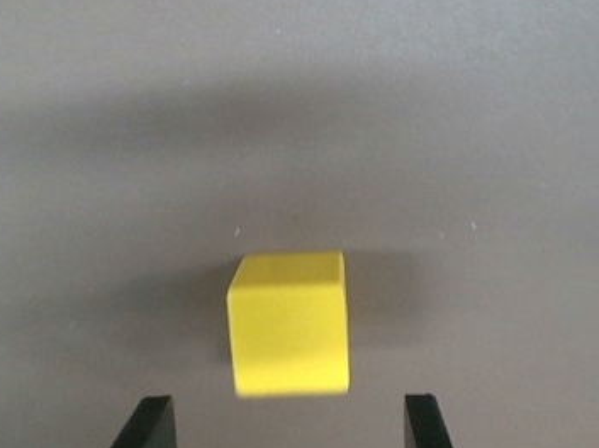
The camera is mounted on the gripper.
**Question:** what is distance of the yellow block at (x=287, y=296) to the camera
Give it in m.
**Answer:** Approx. 0.274 m.

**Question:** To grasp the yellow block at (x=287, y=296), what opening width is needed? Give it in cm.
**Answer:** Approx. 5.0 cm.

